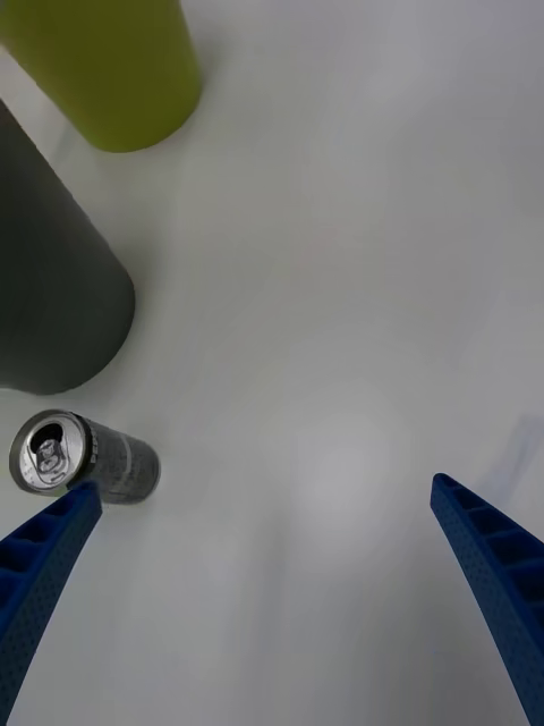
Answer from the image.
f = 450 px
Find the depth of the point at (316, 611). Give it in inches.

11.7 in.

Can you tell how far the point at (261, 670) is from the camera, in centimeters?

29.3 cm.

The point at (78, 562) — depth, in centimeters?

34.6 cm.

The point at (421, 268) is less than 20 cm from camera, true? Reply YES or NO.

NO.

